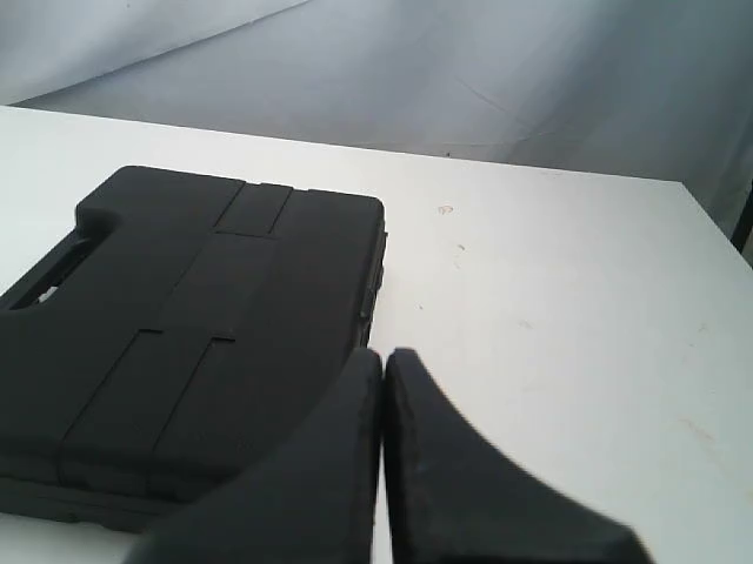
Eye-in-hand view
Query: how much further does the gripper need to advance to be level with the case located at [190, 319]
Report lengths in centimeters.
Result: 18.2
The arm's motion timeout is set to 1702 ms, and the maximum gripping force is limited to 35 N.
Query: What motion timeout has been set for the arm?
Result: The motion timeout is set to 1702 ms.
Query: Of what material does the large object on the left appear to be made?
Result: Hard moulded plastic
Query: gripper to the case located at [190, 319]: go left or go right?
Result: left
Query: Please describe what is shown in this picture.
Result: A closed black case with a handle lies on the left side of a white tabletop, with a grey sheet behind it and dark gripper fingers in the foreground.
